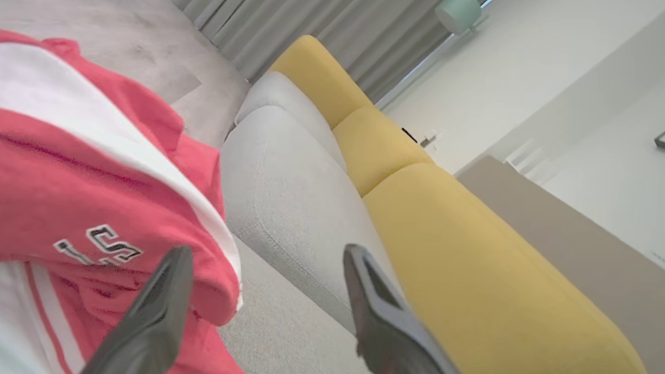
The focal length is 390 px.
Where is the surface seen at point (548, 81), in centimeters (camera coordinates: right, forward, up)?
(102.5, 207.2, 49.8)

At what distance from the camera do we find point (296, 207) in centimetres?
74.6

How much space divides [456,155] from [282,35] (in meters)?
2.033

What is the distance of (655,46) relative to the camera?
1.902m

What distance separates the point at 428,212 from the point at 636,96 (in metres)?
1.303

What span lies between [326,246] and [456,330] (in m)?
0.415

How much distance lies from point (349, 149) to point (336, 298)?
1665mm

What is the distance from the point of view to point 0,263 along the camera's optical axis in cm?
15.2

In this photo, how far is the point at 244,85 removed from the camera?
10.366 ft

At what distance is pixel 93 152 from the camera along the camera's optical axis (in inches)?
5.14

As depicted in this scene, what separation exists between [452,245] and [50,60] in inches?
44.95

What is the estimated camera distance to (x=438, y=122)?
2.574 metres

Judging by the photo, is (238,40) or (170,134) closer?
(170,134)

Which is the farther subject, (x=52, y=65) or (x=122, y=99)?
(x=122, y=99)

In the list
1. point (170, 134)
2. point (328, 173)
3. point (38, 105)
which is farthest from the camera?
point (328, 173)

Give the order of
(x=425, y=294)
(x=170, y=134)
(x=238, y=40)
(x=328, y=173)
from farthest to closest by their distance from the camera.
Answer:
(x=238, y=40) > (x=328, y=173) > (x=425, y=294) > (x=170, y=134)

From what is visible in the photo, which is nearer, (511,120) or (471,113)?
(511,120)

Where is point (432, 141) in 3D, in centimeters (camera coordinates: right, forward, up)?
(57.8, 244.0, 26.2)

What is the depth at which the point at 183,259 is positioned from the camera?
0.090m

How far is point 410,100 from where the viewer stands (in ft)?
10.410

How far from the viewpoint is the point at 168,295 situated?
3.05 inches

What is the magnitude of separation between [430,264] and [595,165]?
1138 millimetres

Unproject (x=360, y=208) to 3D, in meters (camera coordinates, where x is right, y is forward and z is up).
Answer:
(0.093, 1.339, -0.074)
